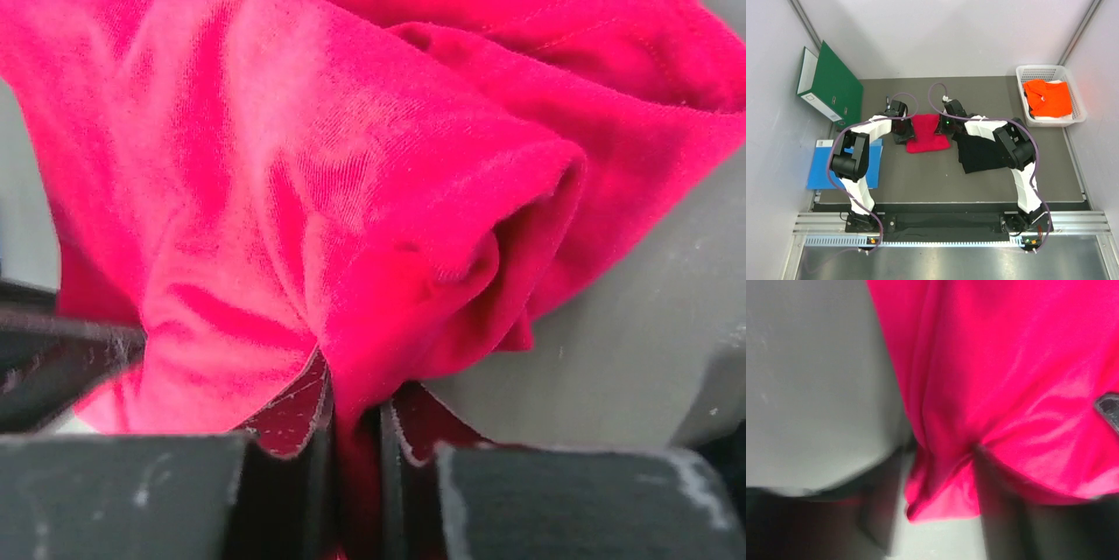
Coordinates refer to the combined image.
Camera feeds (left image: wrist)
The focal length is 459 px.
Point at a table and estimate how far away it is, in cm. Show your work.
Position in the image: (653, 338)
Edge pixels: (597, 281), (709, 432)
Apparent size = sqrt((709 - 597)^2 + (432 - 281)^2) = 188 px
Actual size: about 4.5 cm
Depth = focal length * actual size / apparent size = 459 * 4.5 / 188 = 11.0 cm
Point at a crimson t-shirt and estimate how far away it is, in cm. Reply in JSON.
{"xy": [292, 198], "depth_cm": 11.1}
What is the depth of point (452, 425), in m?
0.080
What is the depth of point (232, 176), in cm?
13.6
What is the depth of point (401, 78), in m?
0.090
